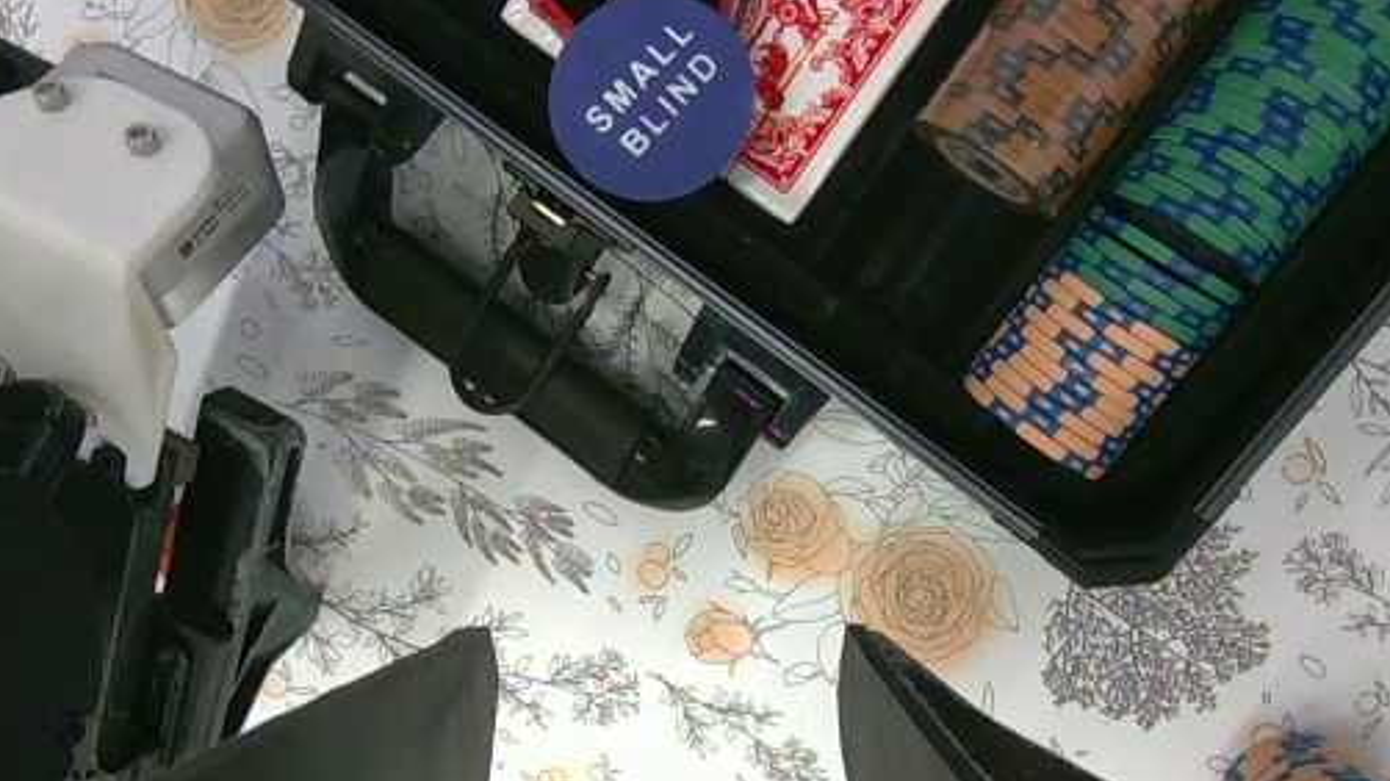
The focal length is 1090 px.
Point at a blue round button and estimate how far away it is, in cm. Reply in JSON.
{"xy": [649, 84], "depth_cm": 24.8}
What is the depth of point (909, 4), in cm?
25.0
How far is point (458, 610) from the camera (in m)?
0.328
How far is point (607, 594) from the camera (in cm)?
31.7
